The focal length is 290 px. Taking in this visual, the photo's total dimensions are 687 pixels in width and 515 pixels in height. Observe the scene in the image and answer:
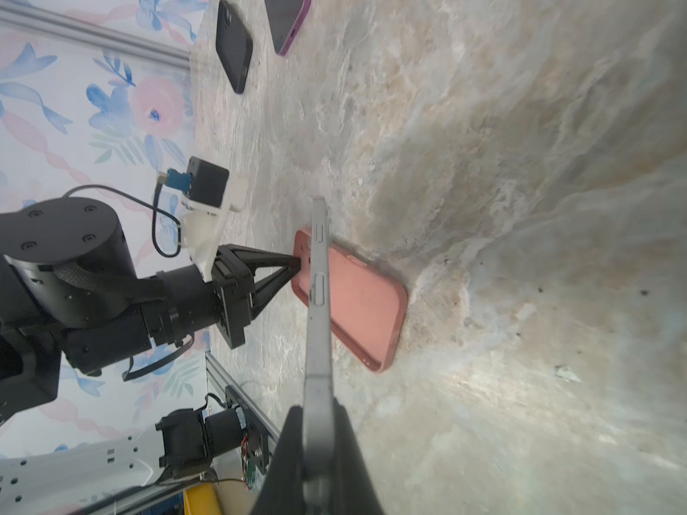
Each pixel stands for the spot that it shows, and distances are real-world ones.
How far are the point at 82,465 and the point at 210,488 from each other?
1.637 feet

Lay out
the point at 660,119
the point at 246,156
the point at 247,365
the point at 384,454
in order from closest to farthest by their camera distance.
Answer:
the point at 660,119 → the point at 384,454 → the point at 246,156 → the point at 247,365

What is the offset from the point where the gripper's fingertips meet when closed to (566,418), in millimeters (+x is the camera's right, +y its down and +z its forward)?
(114, 20, 53)

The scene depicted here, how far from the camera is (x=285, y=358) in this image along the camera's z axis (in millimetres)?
374

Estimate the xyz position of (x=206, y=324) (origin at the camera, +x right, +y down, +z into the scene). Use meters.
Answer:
(-0.123, 0.056, 0.247)

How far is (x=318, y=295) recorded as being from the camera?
10.3 centimetres

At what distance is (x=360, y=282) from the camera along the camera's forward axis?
0.25 m

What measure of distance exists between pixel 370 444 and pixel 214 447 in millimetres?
340

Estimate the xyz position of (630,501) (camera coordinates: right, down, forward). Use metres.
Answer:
(0.118, 0.094, 0.131)

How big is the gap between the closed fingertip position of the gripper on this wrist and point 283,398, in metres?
0.33

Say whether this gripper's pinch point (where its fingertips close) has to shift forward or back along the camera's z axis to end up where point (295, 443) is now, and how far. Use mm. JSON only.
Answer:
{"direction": "back", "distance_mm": 20}

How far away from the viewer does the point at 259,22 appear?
37.1 cm

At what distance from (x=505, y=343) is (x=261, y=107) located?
0.38 metres

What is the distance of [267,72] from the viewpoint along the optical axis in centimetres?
36.4

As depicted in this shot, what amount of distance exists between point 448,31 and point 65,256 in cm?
24.8

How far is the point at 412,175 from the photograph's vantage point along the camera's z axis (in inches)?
8.01

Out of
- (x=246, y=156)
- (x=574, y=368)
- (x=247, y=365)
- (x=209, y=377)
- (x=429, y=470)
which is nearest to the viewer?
(x=574, y=368)

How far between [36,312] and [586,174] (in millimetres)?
302

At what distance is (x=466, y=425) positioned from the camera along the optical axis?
18.4 centimetres

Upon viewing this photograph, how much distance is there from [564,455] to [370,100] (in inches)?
9.20

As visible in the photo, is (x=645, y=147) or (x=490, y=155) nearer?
(x=645, y=147)

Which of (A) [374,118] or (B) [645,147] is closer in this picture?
(B) [645,147]

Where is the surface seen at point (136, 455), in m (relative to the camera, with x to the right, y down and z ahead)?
(-0.286, 0.257, 0.371)

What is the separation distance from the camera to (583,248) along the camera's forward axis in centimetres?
13.7

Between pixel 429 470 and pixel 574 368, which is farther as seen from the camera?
pixel 429 470

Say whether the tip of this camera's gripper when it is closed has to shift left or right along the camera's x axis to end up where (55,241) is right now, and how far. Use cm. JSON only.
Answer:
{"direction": "left", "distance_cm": 15.2}

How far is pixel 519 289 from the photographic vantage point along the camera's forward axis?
0.16 meters
